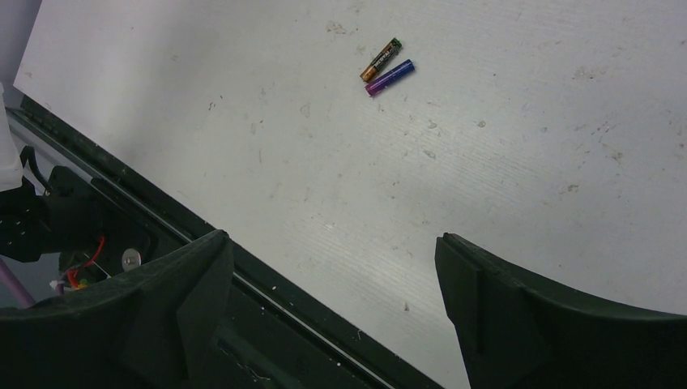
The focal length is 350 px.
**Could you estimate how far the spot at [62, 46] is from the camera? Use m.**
0.477 m

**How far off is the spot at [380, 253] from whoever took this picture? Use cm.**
29.4 cm

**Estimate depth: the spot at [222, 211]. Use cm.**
35.8 cm

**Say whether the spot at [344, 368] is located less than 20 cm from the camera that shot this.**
nope

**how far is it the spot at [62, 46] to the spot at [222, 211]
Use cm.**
36.2 cm

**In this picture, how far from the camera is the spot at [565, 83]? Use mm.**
250 mm

